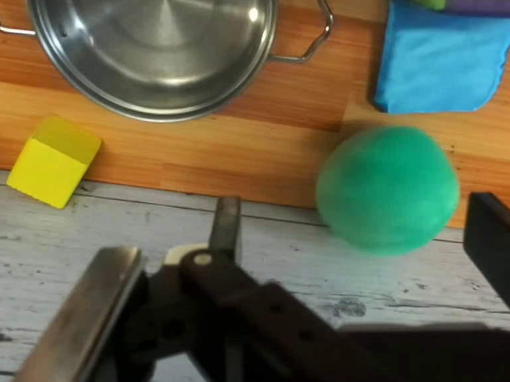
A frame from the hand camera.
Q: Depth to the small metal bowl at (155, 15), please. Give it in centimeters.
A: 22.3
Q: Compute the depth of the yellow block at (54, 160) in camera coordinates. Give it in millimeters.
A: 232
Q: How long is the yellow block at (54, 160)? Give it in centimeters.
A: 4.2
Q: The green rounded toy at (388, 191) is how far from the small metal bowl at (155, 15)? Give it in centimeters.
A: 13.3
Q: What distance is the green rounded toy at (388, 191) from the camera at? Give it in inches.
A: 8.6
